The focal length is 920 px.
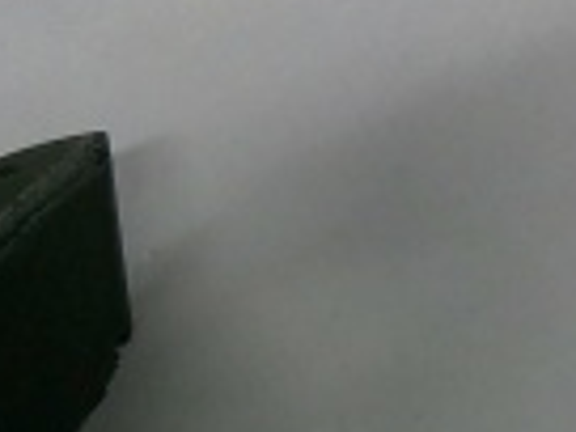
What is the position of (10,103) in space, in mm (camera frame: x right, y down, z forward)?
(-31, -13, 111)

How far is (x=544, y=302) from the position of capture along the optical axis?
0.365 feet

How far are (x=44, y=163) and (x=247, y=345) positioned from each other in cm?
3.2

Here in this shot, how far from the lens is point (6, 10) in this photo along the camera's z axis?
0.12 meters

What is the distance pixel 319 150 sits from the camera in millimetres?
122

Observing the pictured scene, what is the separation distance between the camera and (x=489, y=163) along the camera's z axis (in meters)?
0.12

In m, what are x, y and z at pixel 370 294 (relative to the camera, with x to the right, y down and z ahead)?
(0.011, 0.010, 0.116)

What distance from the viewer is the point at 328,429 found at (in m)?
0.11

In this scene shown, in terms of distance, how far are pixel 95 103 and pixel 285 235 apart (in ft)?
0.09

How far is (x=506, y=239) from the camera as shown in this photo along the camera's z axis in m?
0.11

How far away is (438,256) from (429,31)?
1.10 inches

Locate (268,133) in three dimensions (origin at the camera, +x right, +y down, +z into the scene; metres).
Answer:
(-0.002, -0.011, 0.124)

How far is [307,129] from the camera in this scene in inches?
4.84

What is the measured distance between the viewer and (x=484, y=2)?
0.11 meters

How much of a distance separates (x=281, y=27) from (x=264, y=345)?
3.9 centimetres

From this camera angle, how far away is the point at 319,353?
0.12m
